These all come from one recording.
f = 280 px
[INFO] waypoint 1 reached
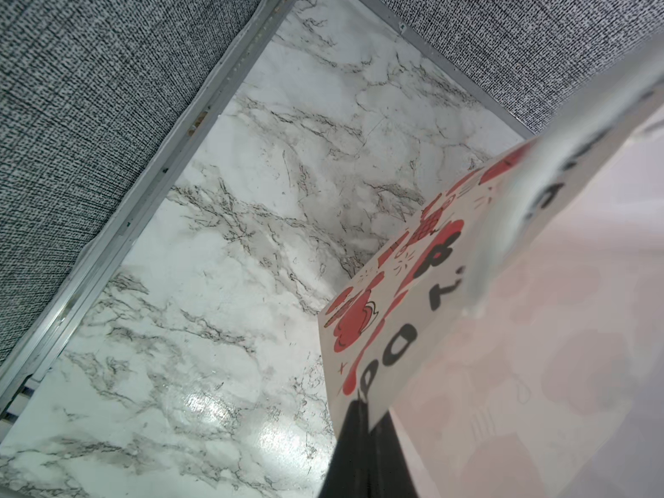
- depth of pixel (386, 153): 39.7 cm
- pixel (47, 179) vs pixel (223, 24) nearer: pixel (47, 179)
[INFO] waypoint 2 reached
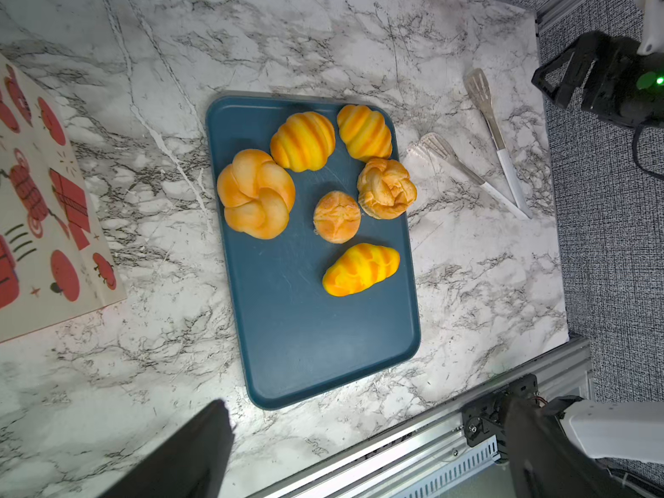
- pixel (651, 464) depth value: 54.5 cm
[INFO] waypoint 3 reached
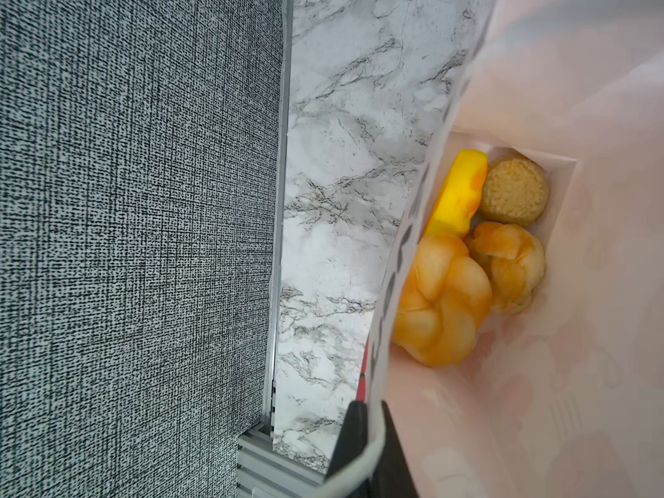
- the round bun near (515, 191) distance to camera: 20.1 cm
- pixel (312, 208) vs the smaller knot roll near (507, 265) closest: the smaller knot roll near (507, 265)
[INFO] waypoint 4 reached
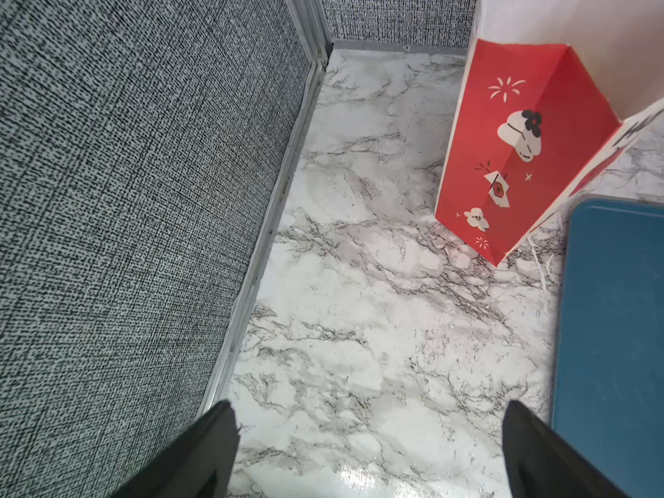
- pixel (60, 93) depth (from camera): 25.9 cm
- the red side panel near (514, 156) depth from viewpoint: 21.5 cm
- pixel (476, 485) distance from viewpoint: 30.7 cm
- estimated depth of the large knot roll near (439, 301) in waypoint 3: 18.0 cm
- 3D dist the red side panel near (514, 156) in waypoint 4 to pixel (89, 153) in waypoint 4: 37.1 cm
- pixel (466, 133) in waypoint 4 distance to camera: 22.5 cm
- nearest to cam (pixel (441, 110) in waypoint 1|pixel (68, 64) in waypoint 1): pixel (68, 64) in waypoint 1
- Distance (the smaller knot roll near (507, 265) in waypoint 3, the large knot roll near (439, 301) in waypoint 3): 5.6 cm
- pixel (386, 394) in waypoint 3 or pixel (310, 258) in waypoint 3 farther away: pixel (310, 258) in waypoint 3
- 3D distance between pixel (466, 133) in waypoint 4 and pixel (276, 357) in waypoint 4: 34.8 cm
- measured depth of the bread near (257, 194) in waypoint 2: 35.4 cm
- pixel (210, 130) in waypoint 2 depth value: 36.4 cm
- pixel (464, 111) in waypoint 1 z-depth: 41.6 cm
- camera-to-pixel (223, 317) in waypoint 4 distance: 48.4 cm
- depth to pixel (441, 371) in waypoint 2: 48.7 cm
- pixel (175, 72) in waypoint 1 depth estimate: 36.4 cm
